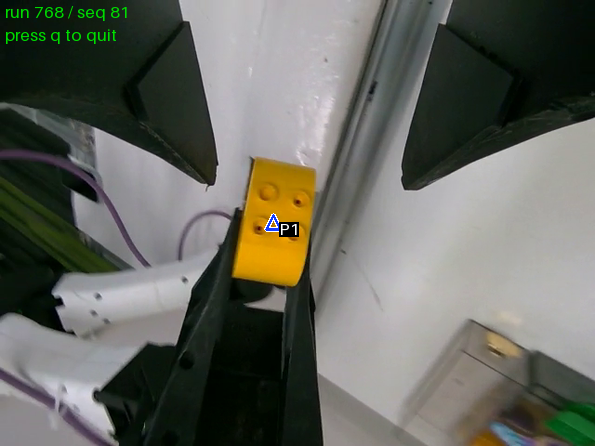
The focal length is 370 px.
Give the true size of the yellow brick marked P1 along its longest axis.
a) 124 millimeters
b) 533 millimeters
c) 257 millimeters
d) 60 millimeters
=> d) 60 millimeters
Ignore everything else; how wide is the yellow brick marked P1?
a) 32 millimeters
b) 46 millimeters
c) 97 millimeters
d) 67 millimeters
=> a) 32 millimeters
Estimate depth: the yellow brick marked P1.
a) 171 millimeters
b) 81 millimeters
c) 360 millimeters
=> a) 171 millimeters
